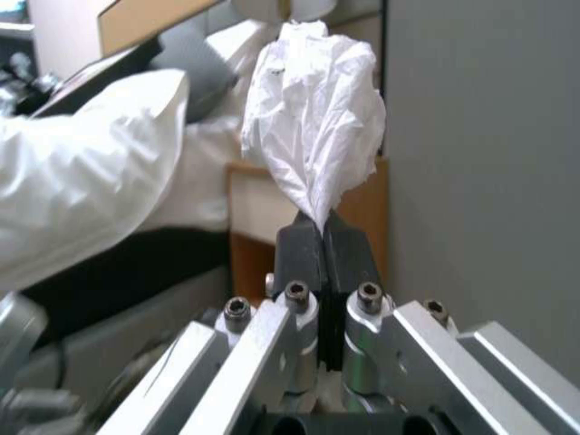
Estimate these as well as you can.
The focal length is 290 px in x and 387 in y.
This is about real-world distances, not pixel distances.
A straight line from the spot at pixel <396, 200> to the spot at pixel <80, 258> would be 830 millimeters long.
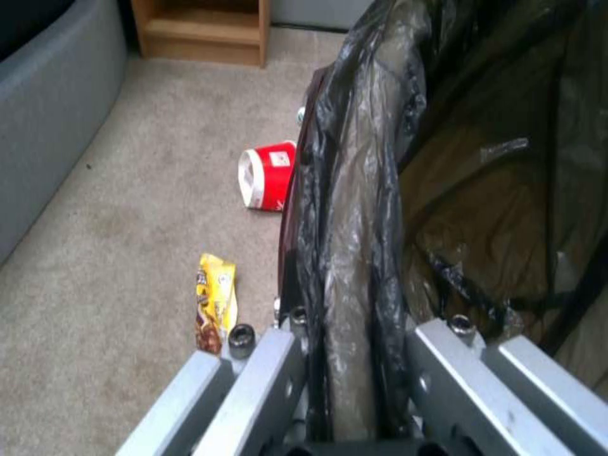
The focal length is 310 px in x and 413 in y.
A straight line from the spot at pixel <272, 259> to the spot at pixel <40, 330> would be 362 millimeters long.
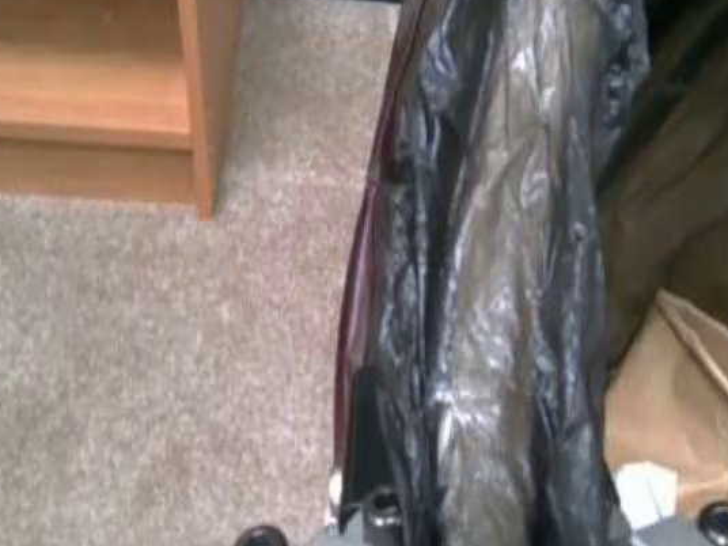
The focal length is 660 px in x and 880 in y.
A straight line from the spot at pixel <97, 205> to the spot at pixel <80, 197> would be 16 millimeters long.
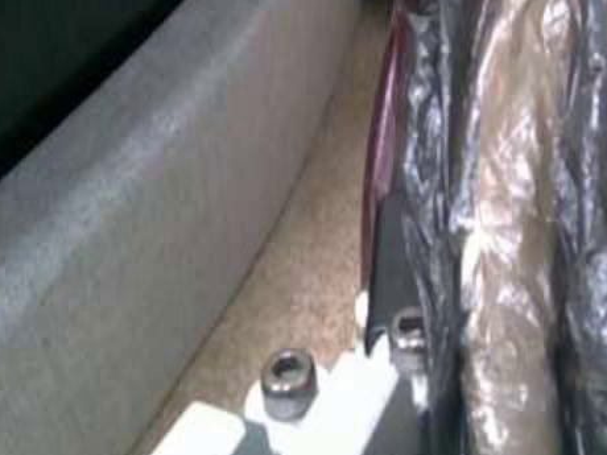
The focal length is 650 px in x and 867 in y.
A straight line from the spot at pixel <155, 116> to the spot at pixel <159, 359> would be 132 millimeters long.
